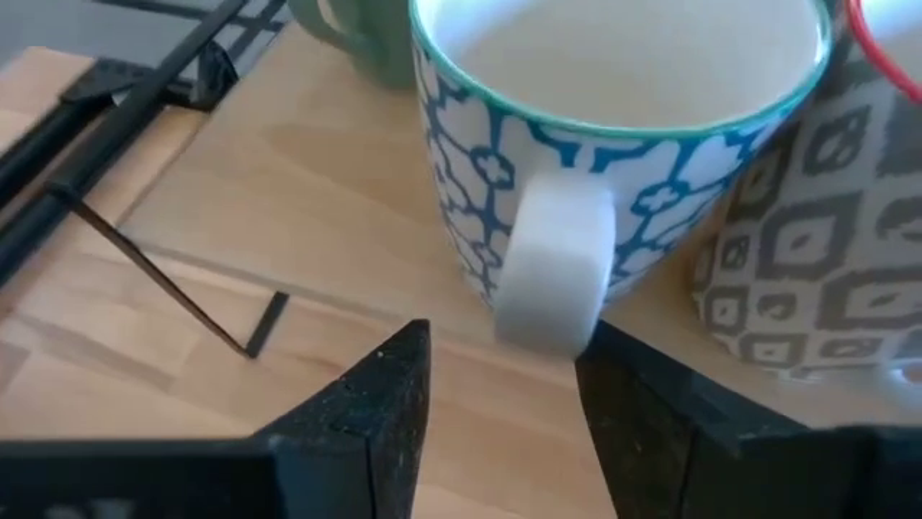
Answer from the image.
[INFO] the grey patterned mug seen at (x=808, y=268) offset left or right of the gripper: right: 7 centimeters
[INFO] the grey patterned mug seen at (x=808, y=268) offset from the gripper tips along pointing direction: 1 centimeter
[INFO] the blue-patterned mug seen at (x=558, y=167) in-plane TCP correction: right: 1 centimeter, up: 4 centimeters
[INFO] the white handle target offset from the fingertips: right: 0 centimeters, up: 2 centimeters, back: 3 centimeters
